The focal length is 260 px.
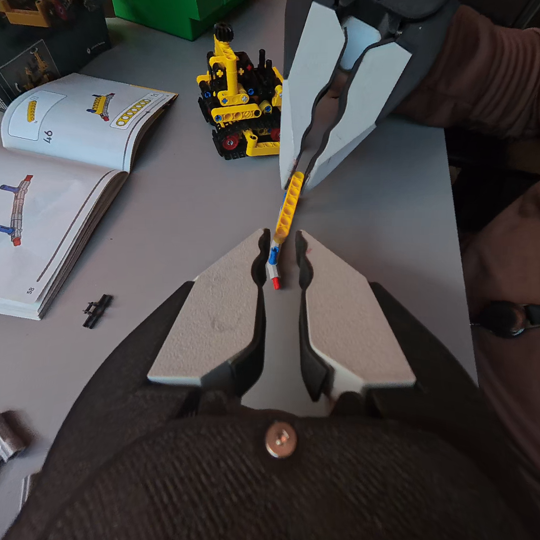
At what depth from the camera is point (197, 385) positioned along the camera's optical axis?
6.6 centimetres

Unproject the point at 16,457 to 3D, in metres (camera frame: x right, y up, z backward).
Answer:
(-0.117, -0.086, -0.135)

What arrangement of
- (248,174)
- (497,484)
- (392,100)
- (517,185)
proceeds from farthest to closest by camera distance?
(517,185) → (248,174) → (392,100) → (497,484)

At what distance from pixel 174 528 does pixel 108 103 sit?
294mm

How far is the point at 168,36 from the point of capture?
12.55 inches

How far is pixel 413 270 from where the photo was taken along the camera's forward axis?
0.196 metres

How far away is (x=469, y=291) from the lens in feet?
0.826

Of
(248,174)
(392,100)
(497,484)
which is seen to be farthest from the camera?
(248,174)

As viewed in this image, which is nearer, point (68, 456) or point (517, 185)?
point (68, 456)

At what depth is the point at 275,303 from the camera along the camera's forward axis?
17.7 centimetres

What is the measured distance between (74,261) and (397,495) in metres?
0.205

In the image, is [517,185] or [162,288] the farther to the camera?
[517,185]

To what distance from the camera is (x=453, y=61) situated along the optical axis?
0.758ft

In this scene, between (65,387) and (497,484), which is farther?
(65,387)

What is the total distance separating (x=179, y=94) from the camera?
268 mm

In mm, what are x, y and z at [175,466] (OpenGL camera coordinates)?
(-16, -34, -49)

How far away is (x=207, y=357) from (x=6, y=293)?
162 mm

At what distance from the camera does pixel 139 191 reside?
0.688 feet

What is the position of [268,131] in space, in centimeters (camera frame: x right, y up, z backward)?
(0.0, 12.9, -23.7)

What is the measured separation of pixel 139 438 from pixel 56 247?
167 mm

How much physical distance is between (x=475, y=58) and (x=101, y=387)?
0.373 metres

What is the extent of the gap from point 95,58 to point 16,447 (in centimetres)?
35.6

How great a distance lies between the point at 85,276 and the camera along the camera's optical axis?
0.177 m
